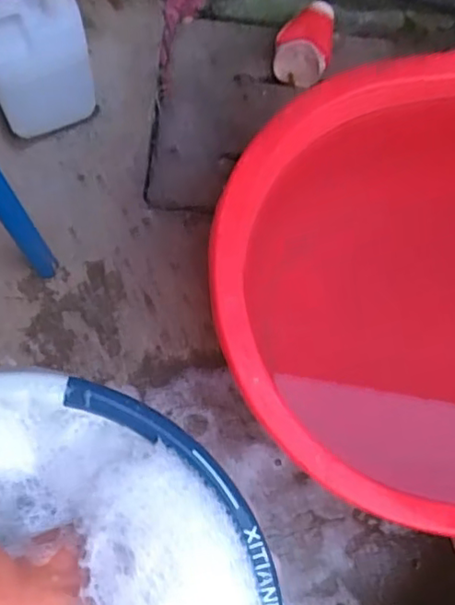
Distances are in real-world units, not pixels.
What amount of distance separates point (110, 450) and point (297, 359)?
0.665 meters

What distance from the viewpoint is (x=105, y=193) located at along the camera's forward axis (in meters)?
1.091

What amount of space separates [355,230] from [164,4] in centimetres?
56.4

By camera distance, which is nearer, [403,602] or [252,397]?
[252,397]

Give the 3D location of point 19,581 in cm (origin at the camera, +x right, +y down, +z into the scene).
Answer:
(-13.0, 17.5, 36.2)

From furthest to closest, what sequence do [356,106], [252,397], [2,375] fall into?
1. [356,106]
2. [252,397]
3. [2,375]

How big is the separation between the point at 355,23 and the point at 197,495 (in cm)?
109.3

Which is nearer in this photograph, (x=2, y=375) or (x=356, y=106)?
(x=2, y=375)

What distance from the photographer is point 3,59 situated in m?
0.945

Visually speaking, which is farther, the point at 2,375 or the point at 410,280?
the point at 410,280

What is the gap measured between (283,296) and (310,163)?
204mm

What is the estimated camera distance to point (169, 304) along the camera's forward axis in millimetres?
1035

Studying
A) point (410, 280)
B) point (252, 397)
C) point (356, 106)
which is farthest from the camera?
point (410, 280)

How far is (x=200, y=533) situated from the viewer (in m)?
0.387

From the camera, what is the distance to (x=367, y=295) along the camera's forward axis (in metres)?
1.010

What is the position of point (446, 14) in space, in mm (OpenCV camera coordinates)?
(376, -494, 1240)

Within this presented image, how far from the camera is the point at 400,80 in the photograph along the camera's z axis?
913 mm

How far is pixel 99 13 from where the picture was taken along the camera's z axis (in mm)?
1167

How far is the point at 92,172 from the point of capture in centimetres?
109.5

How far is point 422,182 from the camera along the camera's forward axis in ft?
3.171

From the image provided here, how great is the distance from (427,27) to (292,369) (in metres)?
0.675

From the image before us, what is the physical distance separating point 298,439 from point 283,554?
28.5 cm

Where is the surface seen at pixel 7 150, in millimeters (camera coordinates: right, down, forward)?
(-379, -256, 1090)
